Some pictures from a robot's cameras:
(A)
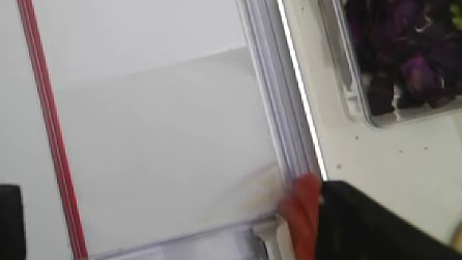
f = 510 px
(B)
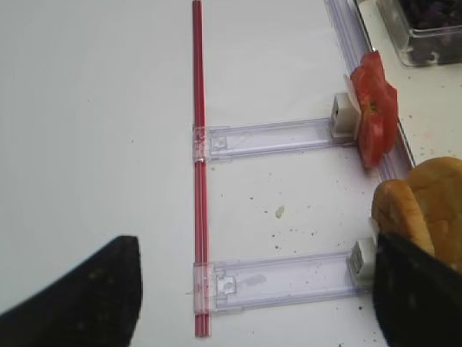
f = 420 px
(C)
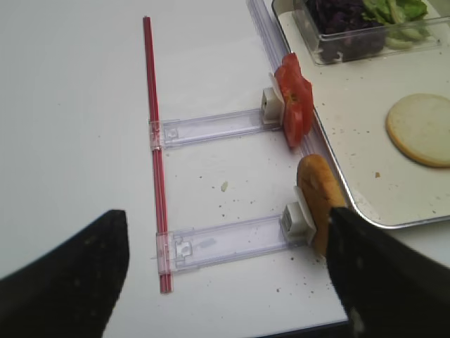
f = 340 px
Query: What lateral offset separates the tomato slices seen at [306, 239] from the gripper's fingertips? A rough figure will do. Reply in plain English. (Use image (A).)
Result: With respect to the gripper tips, the lateral displacement of the tomato slices seen at [306, 239] is 9 cm to the right.
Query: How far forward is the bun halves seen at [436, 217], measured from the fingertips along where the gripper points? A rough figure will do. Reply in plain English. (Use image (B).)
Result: The along-axis distance from the fingertips to the bun halves seen at [436, 217] works out to 15 cm.
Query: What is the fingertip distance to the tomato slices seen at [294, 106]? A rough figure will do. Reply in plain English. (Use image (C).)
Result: The distance separating the tomato slices seen at [294, 106] from the fingertips is 25 cm.
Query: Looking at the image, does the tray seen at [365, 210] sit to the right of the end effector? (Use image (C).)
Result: yes
